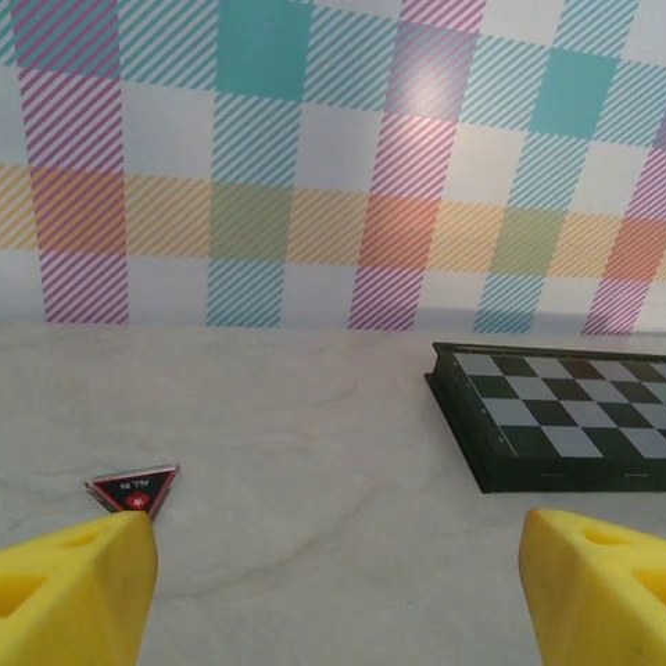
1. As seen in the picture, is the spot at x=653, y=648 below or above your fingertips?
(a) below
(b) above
a
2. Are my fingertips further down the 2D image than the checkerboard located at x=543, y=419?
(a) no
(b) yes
b
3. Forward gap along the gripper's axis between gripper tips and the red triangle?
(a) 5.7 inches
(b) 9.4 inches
b
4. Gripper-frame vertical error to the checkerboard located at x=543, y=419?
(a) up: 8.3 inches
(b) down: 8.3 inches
b
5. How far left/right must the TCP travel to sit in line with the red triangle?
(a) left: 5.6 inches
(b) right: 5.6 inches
a
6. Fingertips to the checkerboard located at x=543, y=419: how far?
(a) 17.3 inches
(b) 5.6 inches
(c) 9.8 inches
a
